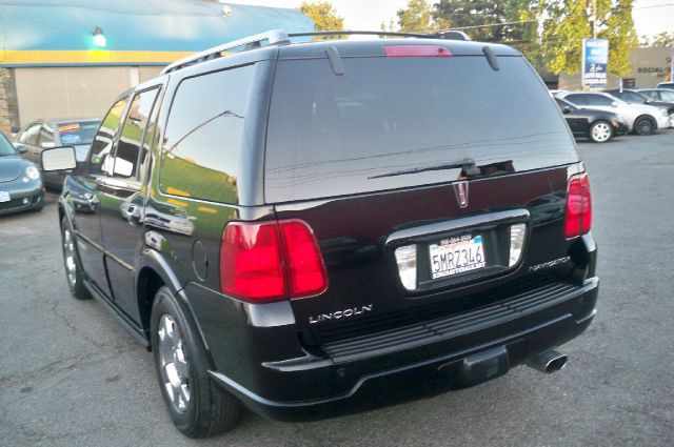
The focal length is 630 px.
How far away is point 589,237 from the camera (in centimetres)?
327

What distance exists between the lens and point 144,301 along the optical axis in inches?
139

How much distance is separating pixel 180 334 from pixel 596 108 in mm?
19496

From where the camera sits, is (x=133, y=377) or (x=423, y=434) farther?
(x=133, y=377)

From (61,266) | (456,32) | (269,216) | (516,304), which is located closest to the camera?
(269,216)

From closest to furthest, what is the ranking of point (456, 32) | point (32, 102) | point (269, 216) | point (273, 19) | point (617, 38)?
point (269, 216), point (456, 32), point (32, 102), point (273, 19), point (617, 38)

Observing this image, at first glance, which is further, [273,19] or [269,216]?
[273,19]

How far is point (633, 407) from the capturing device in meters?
3.21

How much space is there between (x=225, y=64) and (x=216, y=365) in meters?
1.35

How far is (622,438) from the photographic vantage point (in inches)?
116

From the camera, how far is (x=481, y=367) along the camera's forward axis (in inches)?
105

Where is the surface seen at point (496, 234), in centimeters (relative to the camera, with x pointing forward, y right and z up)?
(284, 72, -5)

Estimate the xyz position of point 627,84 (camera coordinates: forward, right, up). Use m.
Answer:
(53.44, 24.61, 11.79)

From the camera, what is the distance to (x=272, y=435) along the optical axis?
3.13 meters

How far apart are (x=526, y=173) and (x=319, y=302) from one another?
1202 millimetres

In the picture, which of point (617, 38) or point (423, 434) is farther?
point (617, 38)

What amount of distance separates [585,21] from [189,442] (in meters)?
38.5

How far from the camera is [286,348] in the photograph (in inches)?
95.9

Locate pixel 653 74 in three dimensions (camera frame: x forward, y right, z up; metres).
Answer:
(55.28, 27.77, 13.12)

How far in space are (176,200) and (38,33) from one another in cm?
2036

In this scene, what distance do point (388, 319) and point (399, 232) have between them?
1.19 ft

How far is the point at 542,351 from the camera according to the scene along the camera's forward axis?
2.95 meters

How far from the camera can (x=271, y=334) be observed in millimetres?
2416
